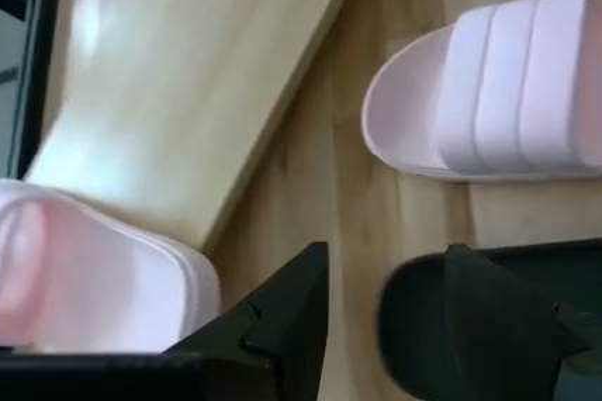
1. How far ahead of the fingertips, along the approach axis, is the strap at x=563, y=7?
Around 5.7 inches
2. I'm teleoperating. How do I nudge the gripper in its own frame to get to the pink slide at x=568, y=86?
3.5 inches to the right, 1.1 inches up, 4.5 inches forward
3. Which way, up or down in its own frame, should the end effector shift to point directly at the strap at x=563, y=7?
Up
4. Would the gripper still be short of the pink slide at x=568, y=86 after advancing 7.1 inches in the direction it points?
No
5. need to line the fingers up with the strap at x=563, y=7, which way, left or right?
Right
